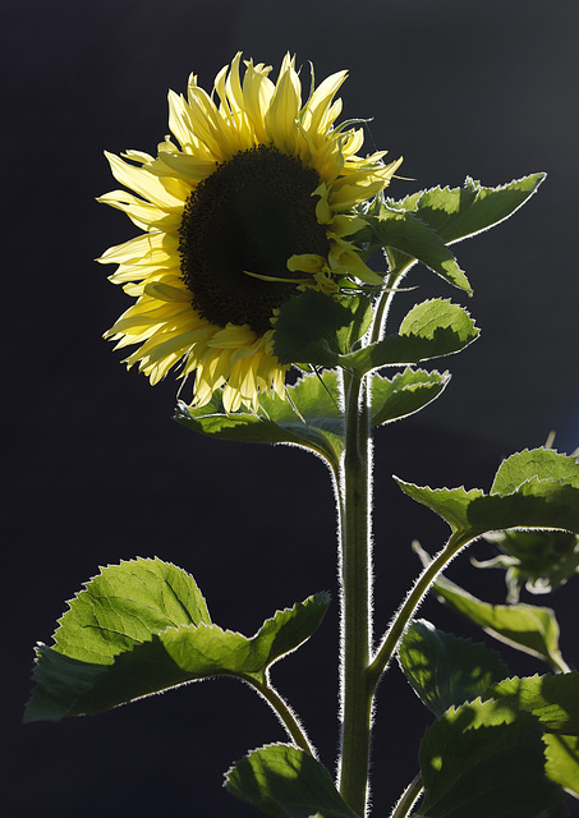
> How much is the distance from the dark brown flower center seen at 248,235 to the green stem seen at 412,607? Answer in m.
~0.286 metres
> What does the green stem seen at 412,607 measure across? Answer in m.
Around 0.009 metres across.
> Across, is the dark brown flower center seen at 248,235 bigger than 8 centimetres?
yes
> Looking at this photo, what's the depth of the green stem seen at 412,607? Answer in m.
Depth: 0.919 metres.
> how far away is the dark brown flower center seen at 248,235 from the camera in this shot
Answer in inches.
Around 37.5 inches.
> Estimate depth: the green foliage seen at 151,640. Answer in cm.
84.8 centimetres from the camera.
